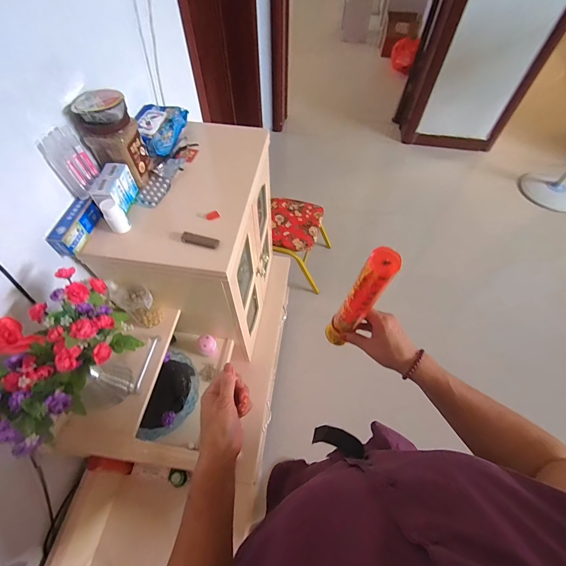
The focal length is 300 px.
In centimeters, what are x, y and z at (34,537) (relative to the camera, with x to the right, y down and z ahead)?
(-54.4, 55.8, 66.8)

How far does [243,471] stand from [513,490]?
0.841 metres

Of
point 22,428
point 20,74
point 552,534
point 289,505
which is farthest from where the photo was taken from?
point 20,74

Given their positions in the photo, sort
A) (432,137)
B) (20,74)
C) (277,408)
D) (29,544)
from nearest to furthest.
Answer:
(20,74) < (29,544) < (277,408) < (432,137)

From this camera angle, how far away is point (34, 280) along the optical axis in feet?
1.827

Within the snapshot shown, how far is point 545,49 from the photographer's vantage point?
5.388 feet

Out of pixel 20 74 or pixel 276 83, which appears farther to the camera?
pixel 276 83

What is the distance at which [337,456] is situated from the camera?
0.471 m

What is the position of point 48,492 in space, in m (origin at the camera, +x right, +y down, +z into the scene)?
(-0.490, 0.439, 0.638)

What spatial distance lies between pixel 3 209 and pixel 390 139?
7.896 feet

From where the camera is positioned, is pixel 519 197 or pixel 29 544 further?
pixel 519 197

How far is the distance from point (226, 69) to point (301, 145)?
78.0 cm

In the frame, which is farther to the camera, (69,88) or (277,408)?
(277,408)

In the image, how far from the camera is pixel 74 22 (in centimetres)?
57.2

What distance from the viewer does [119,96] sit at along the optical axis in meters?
0.579

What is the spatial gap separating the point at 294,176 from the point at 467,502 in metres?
2.425

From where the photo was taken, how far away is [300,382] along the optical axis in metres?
1.320

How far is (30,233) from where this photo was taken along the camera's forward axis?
544 mm

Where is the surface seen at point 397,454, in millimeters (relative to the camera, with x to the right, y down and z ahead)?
(123, 183, 325)

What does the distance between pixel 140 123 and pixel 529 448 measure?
945mm

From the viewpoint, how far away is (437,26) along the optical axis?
177.6 centimetres

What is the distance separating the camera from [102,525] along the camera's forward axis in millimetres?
782

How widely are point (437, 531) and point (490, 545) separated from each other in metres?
0.031
